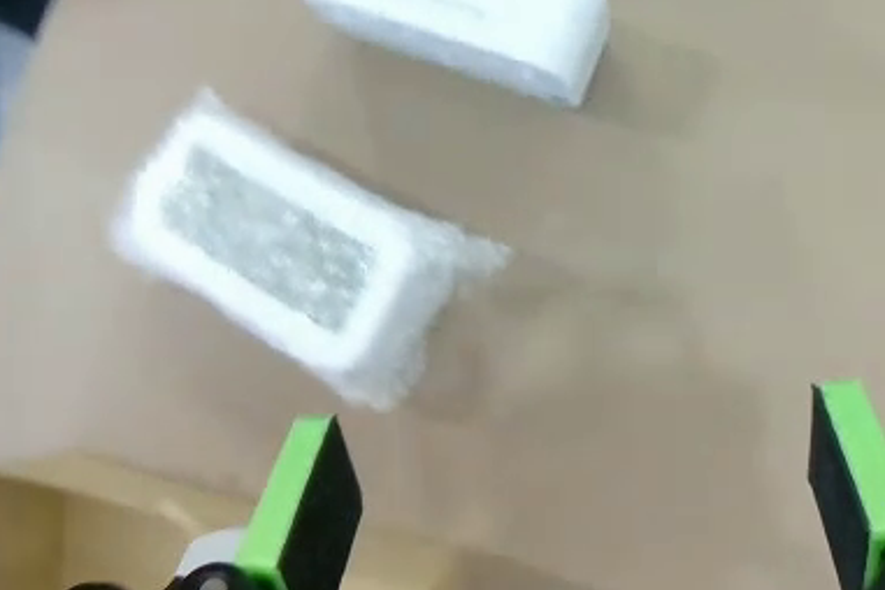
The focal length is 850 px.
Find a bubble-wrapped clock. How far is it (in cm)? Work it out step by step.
Location: (296, 247)
Edges: (259, 335), (343, 174)
Apparent span = sqrt((343 - 259)**2 + (335 - 174)**2) = 182 px
Real span ~ 8.1 cm
Depth = focal length * real span / apparent span = 850 * 8.1 / 182 = 37.8 cm
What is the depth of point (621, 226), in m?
0.404
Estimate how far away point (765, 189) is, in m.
0.402
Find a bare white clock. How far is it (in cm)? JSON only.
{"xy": [458, 1], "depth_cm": 35.3}
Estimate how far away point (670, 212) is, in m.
0.404
